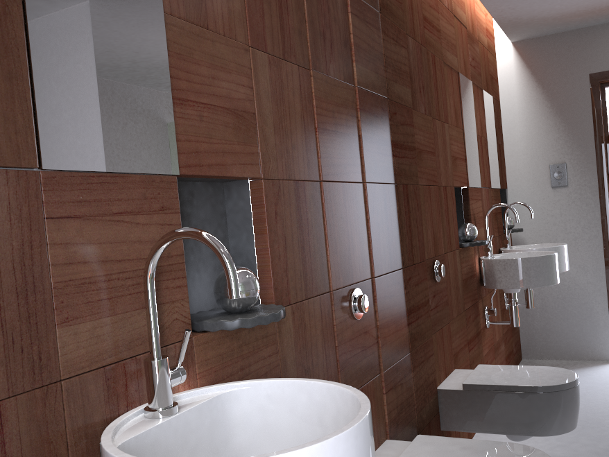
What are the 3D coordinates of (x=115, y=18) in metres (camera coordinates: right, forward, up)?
(-0.33, 1.08, 0.37)

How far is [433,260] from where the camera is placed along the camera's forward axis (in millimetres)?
2245

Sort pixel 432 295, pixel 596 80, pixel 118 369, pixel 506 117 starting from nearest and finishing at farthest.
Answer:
1. pixel 118 369
2. pixel 596 80
3. pixel 506 117
4. pixel 432 295

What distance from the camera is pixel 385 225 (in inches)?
85.3

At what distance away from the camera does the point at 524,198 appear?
2086mm

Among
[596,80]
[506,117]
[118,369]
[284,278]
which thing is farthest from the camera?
[506,117]

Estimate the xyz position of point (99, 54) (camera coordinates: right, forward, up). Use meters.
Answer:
(-0.34, 1.04, 0.29)

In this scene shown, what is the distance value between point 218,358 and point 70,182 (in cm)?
49

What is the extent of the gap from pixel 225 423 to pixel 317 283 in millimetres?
622

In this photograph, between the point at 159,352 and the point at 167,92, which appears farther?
the point at 167,92

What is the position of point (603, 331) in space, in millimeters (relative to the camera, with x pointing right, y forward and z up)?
(975, 1993, -335)

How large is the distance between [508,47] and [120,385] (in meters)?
1.70

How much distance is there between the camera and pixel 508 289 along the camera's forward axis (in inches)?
83.6

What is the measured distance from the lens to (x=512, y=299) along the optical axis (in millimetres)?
2121

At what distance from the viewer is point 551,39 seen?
2.02m

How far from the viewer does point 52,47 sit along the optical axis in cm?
96

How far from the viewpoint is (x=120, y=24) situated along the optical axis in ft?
3.58

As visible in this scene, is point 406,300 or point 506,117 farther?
point 406,300

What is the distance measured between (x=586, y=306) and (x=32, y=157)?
1.76m

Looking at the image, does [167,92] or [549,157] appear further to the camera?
[549,157]

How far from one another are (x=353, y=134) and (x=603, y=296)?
3.19 feet

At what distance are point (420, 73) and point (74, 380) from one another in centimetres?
170

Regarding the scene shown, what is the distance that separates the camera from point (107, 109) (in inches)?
41.3
